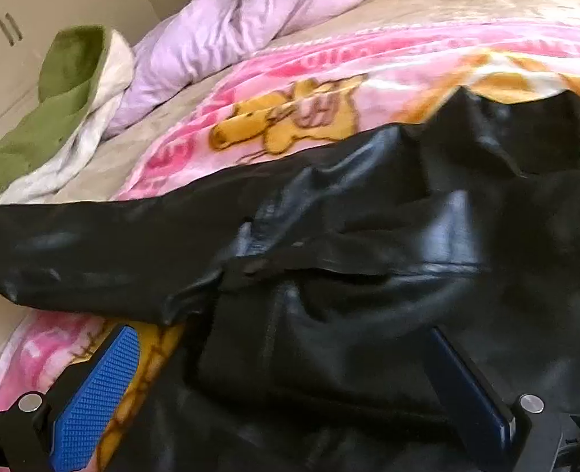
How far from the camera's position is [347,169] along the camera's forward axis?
281 millimetres

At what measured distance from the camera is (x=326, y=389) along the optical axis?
0.17 m

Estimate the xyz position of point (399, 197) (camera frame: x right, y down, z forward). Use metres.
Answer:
(0.083, -0.029, 0.257)

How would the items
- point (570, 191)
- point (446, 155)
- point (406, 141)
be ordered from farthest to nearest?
point (406, 141) → point (446, 155) → point (570, 191)

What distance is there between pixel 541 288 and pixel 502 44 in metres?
0.41

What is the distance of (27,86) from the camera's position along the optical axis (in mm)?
1526

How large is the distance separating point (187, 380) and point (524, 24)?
0.70 m

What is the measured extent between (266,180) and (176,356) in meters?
0.16

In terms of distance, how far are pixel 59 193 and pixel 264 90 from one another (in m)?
0.51

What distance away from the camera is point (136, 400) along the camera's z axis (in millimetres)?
218

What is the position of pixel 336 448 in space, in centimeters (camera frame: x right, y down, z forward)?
(2.4, 11.0, 15.6)

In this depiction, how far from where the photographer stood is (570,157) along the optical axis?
0.20 m

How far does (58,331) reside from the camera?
0.31m

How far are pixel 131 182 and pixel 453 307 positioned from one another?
456 millimetres

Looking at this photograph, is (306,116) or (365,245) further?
(306,116)

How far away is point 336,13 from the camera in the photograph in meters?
0.80

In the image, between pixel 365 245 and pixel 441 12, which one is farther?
pixel 441 12

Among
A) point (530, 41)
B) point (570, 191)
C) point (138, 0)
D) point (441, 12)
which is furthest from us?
point (138, 0)

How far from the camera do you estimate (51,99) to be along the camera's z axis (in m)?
0.65

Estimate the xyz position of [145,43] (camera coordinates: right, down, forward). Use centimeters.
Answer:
(-37.5, -50.3, 76.0)

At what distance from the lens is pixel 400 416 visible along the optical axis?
0.15 meters

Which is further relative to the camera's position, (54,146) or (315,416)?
(54,146)

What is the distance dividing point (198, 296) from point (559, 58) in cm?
53.5
